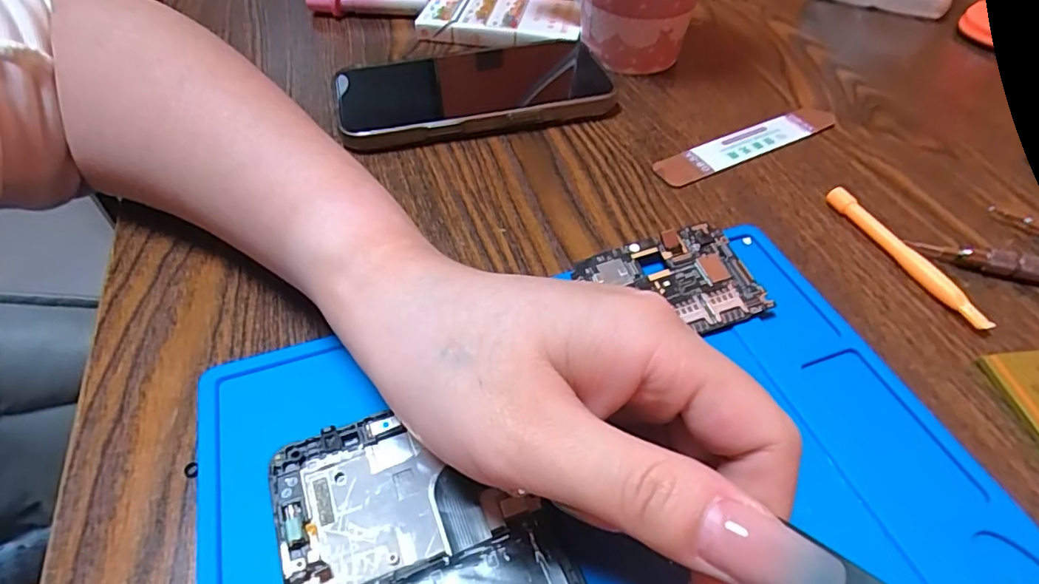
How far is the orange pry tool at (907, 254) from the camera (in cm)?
23.4
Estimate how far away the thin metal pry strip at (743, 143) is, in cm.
28.9
